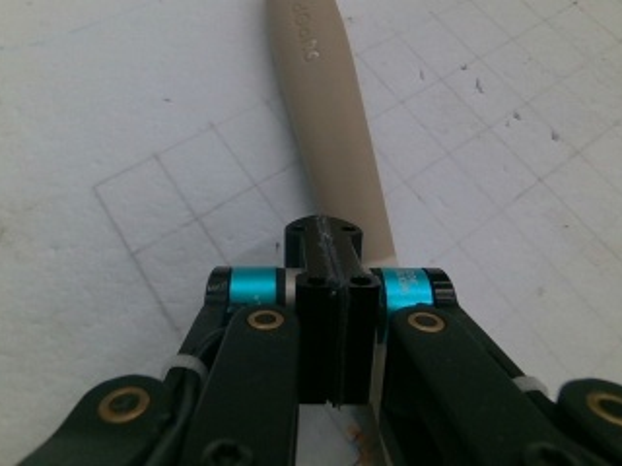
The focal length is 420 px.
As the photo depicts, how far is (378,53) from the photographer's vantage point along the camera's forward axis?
152 millimetres

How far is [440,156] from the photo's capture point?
139 mm

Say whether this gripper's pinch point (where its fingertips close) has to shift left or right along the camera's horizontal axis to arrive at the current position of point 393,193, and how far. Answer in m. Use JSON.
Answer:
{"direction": "right", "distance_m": 0.024}

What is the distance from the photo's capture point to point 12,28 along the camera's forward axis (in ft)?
0.430

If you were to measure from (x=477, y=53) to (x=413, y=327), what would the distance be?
0.435 feet

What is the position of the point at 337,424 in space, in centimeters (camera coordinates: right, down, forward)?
(0.6, 4.5, 10.1)

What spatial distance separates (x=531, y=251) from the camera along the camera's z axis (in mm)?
131

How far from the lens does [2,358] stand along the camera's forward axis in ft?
0.310

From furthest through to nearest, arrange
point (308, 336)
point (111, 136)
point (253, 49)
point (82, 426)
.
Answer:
1. point (253, 49)
2. point (111, 136)
3. point (308, 336)
4. point (82, 426)

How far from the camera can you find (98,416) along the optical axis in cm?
4.7

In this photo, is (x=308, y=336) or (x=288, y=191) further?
(x=288, y=191)

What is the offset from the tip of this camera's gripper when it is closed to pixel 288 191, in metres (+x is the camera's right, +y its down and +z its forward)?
(-0.007, -0.020, 0.011)

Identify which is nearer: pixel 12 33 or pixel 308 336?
pixel 308 336

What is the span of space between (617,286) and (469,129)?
0.064 m

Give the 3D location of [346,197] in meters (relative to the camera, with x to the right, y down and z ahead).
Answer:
(0.009, -0.009, 0.110)

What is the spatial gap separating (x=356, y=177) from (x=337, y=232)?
2.9 cm

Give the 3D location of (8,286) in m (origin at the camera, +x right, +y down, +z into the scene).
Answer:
(-0.077, 0.014, 0.101)

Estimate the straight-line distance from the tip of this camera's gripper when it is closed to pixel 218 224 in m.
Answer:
0.029

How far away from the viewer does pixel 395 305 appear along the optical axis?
7.5 centimetres

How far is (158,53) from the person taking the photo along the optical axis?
0.449 feet

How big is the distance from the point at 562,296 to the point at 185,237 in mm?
109

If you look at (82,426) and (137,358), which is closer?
(82,426)

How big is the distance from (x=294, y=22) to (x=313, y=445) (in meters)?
0.125

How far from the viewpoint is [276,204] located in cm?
12.2

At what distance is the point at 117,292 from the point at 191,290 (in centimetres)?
1.9

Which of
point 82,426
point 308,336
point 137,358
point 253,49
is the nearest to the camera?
point 82,426

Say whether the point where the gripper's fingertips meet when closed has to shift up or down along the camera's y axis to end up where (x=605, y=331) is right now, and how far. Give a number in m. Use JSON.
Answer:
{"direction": "down", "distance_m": 0.020}
